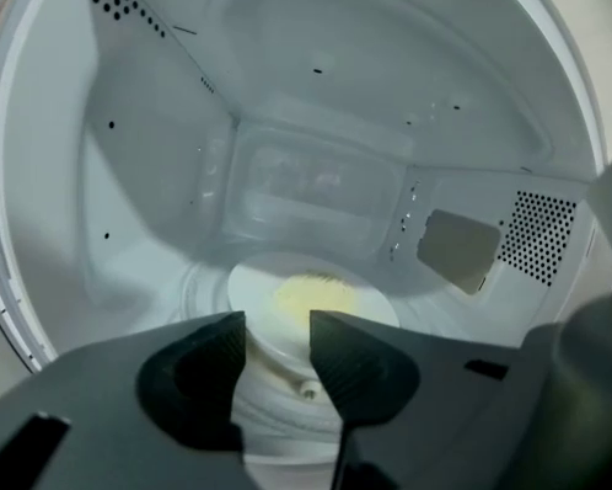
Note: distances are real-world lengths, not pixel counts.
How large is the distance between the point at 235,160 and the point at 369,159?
19.8 cm

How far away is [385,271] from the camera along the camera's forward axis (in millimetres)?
308

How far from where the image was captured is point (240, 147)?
213 mm

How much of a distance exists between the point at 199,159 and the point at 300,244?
0.640 feet

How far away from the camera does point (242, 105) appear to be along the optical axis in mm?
150

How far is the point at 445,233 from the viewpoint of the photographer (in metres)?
0.212

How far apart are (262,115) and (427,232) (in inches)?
10.30

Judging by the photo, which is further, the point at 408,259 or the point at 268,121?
the point at 408,259

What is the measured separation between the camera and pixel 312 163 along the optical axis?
25.0 centimetres

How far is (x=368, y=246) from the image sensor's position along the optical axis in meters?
0.322

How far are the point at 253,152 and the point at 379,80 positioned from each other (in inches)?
7.02

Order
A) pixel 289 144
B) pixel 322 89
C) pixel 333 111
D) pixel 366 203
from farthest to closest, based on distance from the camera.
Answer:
1. pixel 366 203
2. pixel 289 144
3. pixel 333 111
4. pixel 322 89

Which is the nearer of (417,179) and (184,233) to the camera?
(184,233)

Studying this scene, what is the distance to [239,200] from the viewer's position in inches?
9.84

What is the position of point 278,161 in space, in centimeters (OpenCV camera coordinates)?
(-3.7, -11.6, 24.0)

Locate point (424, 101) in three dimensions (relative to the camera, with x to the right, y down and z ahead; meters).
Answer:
(0.098, -0.107, 0.110)

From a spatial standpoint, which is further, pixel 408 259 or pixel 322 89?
pixel 408 259

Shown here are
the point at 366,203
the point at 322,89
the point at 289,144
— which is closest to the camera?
the point at 322,89

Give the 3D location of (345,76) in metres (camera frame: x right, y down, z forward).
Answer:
(0.033, -0.116, 0.101)

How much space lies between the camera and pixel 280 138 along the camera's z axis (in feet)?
0.739

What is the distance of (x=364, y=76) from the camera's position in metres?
0.097

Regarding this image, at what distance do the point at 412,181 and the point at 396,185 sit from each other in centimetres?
2.7

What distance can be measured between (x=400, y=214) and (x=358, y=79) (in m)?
0.232
